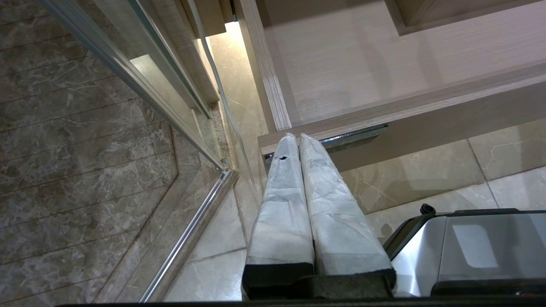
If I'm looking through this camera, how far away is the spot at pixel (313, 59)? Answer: 41 centimetres.
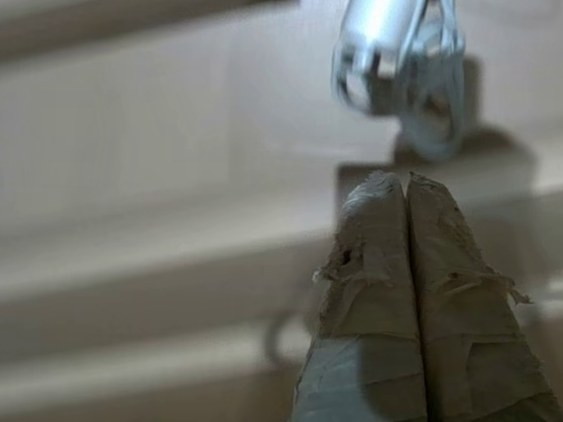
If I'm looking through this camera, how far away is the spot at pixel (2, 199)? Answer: 36 centimetres.
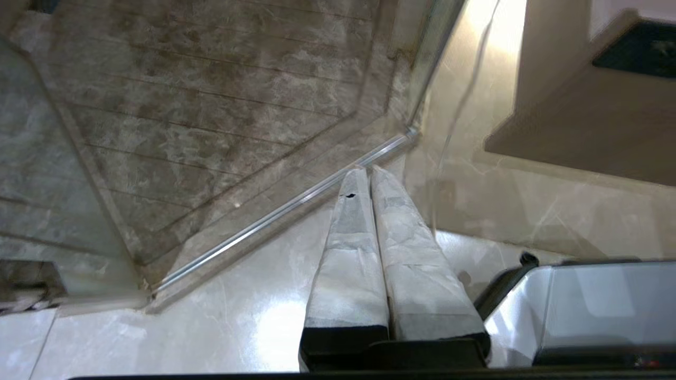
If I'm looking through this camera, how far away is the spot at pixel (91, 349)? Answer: 55 centimetres.
